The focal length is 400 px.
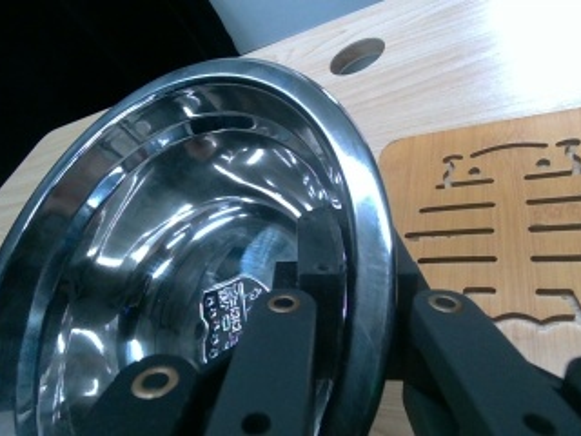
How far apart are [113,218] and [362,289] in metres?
0.127

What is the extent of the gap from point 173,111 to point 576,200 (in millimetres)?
170

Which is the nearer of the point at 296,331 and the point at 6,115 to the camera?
the point at 296,331

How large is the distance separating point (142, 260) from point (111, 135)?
0.052 m

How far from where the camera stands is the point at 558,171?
0.178 m

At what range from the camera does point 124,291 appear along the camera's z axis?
0.163 metres

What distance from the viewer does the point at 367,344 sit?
0.226ft

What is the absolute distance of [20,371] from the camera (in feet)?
0.430

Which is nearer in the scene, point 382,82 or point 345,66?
point 382,82

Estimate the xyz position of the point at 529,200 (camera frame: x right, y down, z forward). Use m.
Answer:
(0.110, -0.008, 0.176)

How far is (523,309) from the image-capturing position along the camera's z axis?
0.150 metres

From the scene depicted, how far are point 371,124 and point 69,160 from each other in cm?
18.7

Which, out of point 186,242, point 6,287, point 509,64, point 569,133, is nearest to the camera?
point 6,287

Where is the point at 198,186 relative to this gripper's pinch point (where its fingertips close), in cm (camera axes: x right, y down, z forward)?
(-5.1, -1.9, 5.1)

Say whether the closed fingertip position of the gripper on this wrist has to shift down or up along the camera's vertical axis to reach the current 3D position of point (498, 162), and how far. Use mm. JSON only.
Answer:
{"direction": "up", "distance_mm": 35}

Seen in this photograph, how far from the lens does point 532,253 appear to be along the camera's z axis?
0.161 m

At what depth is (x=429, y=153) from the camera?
22.4 centimetres

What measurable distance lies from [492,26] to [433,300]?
276 mm

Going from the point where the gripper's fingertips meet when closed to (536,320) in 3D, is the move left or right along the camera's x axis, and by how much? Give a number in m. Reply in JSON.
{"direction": "right", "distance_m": 0.081}

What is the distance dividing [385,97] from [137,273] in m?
0.207

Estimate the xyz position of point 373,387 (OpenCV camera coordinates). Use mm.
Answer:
(14, 29, 66)

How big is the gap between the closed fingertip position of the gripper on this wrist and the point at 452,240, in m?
0.095

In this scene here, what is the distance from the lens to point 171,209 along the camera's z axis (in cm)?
16.7

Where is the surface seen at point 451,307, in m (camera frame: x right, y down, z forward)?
(0.029, 0.016, 0.069)

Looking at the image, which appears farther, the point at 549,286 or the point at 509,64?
the point at 509,64

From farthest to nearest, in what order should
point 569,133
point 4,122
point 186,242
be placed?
1. point 4,122
2. point 569,133
3. point 186,242

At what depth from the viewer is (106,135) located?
148mm
